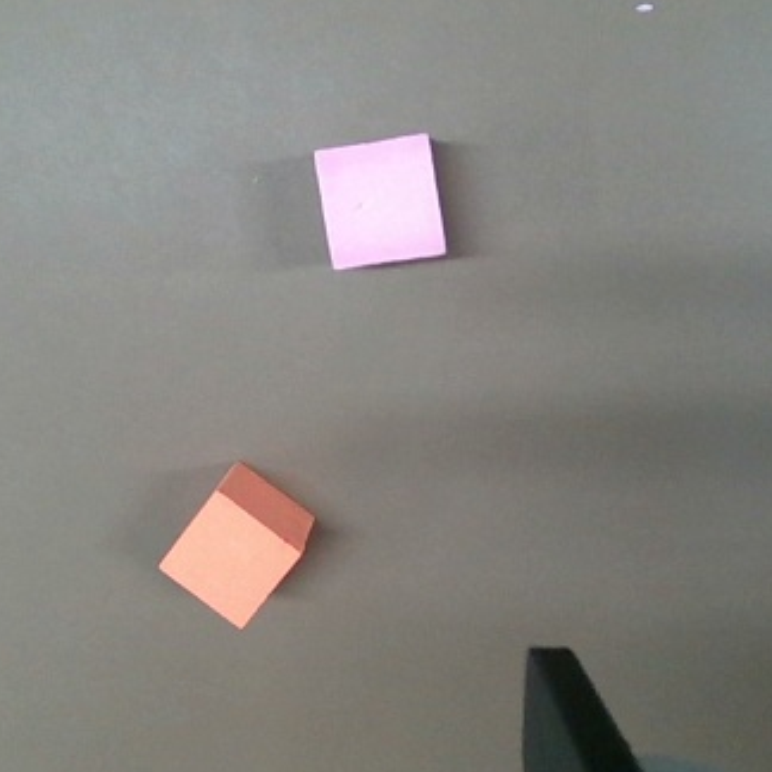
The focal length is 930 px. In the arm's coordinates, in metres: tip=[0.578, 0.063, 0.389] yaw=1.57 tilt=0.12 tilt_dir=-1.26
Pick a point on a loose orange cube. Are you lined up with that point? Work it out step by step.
Loose orange cube: at (237, 544)
Where the gripper would land: (370, 367)
Gap right in the picture: about -0.072 m
Gap up in the picture: about -0.092 m
Picture right, in the arm's axes = (cos(yaw), sin(yaw)) = (cos(1.57), sin(1.57)) = (0.001, 1.000)
Picture up, in the arm's axes = (-sin(yaw), cos(yaw)) = (-1.000, 0.001)
Move = gap right * picture right + gap up * picture up = -0.072 * (0.001, 1.000) + (-0.092) * (-1.000, 0.001) = (0.092, -0.072) m
New position = tip + move = (0.578, 0.063) + (0.092, -0.072) = (0.670, -0.009) m
Length of the move = sqrt(0.092^2 + (-0.072)^2) = 0.117 m
Lined up (within 0.02 m)? 0.117 >= 0.02, so no
